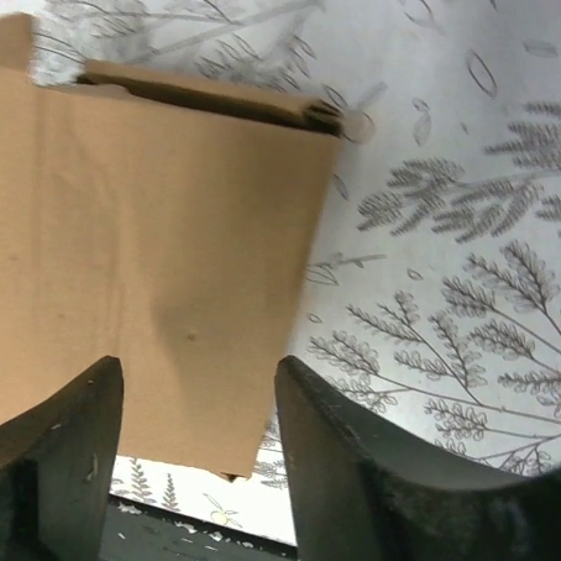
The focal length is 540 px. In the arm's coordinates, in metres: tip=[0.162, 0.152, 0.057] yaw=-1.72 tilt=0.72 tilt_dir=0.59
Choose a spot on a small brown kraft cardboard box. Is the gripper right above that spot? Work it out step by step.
Small brown kraft cardboard box: pixel (143, 176)
Going straight down, the gripper lands at: (228, 344)
Error right in the image ≈ -0.019 m
Error up in the image ≈ 0.051 m
Image right, in the arm's axes = (cos(yaw), sin(yaw)) = (cos(-1.72), sin(-1.72)) = (-0.149, -0.989)
Image up, in the arm's axes = (-sin(yaw), cos(yaw)) = (0.989, -0.149)
Move = error right × image right + error up × image up = -0.019 × (-0.149, -0.989) + 0.051 × (0.989, -0.149) = (0.053, 0.011) m
Goal = tip + move = (0.162, 0.152) + (0.053, 0.011) = (0.215, 0.163) m
Length of the move = √(0.053² + 0.011²) = 0.054 m
Lined up (within 0.02 m)? 0.054 ≥ 0.02, so no
